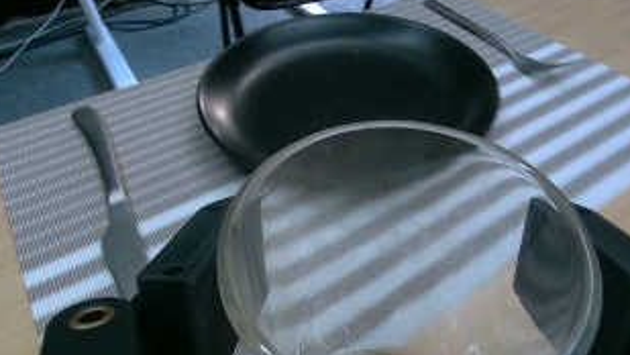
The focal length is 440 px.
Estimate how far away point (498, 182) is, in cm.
9.7
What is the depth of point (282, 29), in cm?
36.4
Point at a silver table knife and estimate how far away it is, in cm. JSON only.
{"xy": [111, 196], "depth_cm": 27.6}
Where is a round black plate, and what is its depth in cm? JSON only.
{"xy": [347, 80], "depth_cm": 35.0}
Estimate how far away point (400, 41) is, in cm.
36.6
